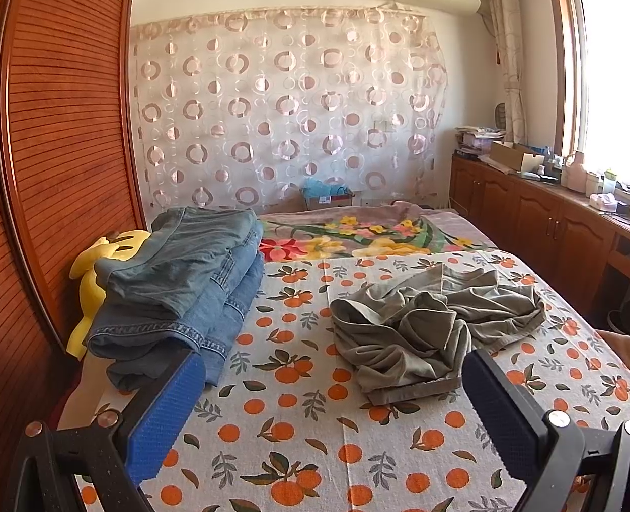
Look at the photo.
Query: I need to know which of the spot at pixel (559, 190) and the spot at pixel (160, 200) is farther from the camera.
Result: The spot at pixel (160, 200)
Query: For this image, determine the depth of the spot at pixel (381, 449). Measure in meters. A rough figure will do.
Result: 0.2 m
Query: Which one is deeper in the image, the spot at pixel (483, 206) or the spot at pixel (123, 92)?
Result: The spot at pixel (483, 206)
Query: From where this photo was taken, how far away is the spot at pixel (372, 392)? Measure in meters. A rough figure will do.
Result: 0.3 m
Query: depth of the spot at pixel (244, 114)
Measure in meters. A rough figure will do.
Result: 1.9 m
